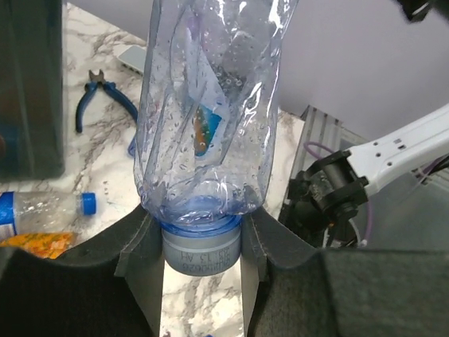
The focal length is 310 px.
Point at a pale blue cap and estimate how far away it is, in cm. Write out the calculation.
Position in the image: (200, 251)
Edge pixels: (163, 251), (240, 244)
Apparent size = √((240 - 163)² + (251 - 244)²) = 77 px
True size ≈ 2.7 cm
Distance from the camera = focal length × true size / apparent size = 310 × 2.7 / 77 = 10.9 cm
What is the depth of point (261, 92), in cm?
9.4
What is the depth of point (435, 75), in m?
0.601
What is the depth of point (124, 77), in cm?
62.8
